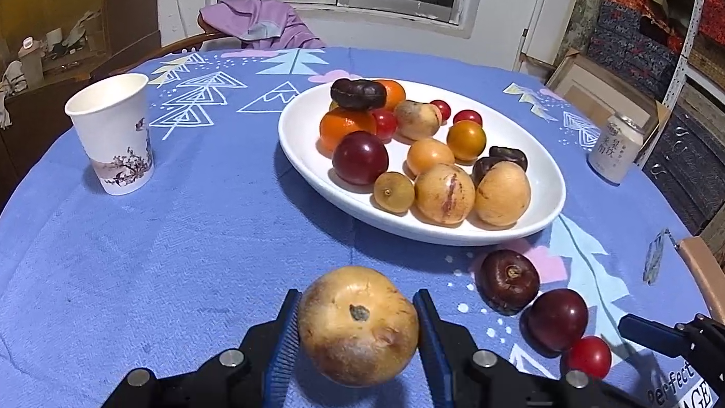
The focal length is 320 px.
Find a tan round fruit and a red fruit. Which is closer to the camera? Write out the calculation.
Tan round fruit: at (357, 323), depth: about 9.8 cm
Red fruit: at (360, 157), depth: about 21.6 cm
Compare the depths: 9.8 < 21.6
Answer: tan round fruit
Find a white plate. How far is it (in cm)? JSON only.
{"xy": [299, 120], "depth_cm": 27.3}
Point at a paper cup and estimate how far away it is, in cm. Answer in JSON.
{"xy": [107, 113], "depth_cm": 16.0}
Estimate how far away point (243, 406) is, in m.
0.06
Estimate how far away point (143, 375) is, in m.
0.07
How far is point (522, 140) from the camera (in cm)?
30.6
